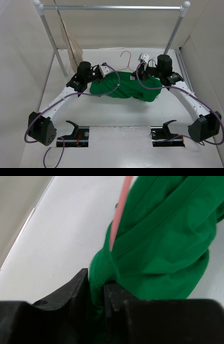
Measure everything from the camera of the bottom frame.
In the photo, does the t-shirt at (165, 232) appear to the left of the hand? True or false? false
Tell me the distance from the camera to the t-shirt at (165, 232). 15.5 cm
